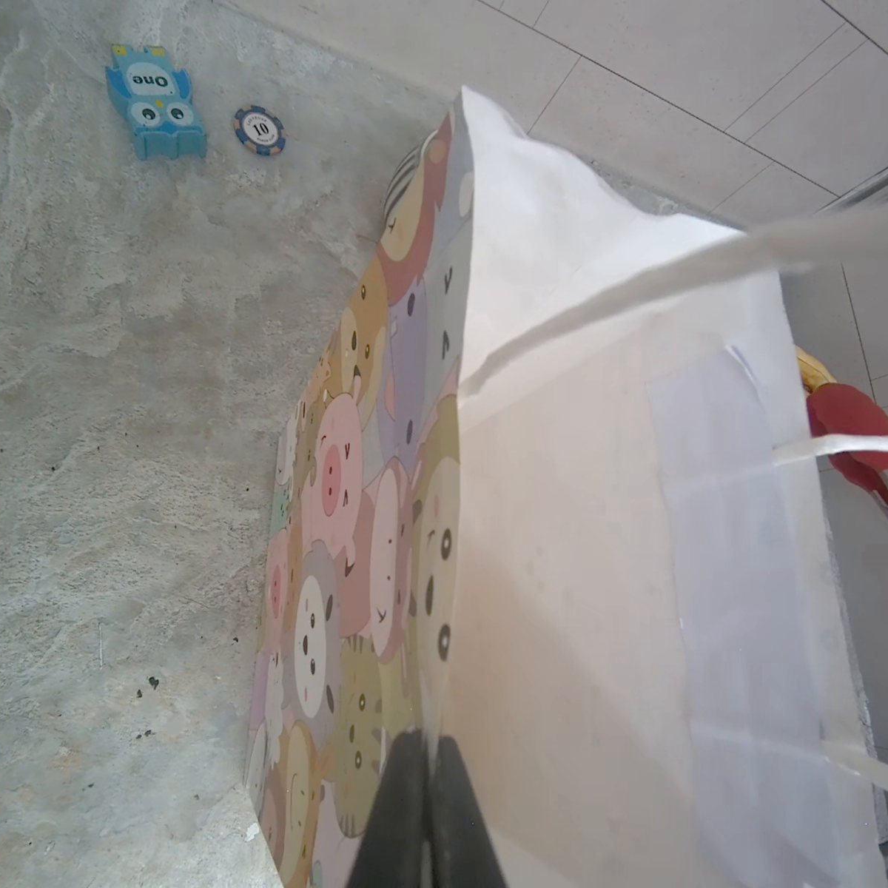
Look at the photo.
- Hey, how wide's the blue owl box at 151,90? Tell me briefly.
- My estimate is 5.2 centimeters.
